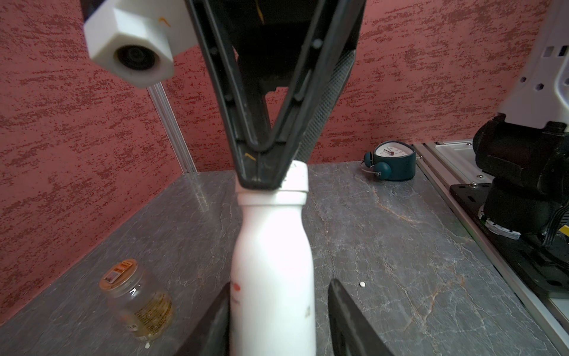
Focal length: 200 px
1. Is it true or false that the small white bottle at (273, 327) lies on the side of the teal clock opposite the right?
True.
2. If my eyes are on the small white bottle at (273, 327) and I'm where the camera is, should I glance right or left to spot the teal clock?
Right.
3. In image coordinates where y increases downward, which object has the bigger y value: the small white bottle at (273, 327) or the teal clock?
The small white bottle.
